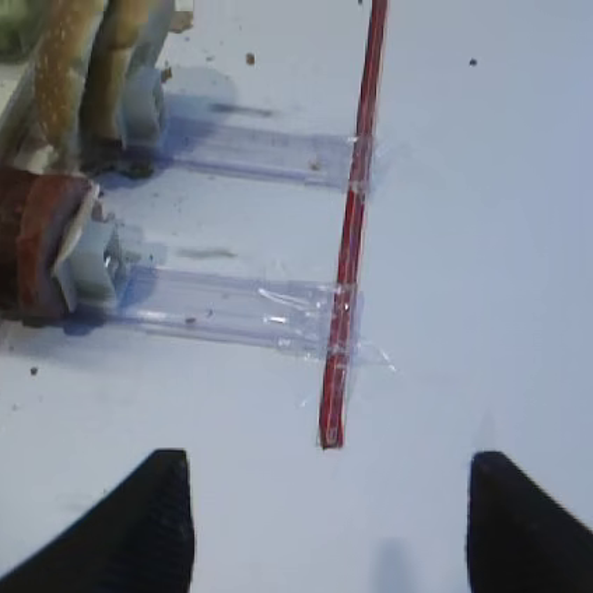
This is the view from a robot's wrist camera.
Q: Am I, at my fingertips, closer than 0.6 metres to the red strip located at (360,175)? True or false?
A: True
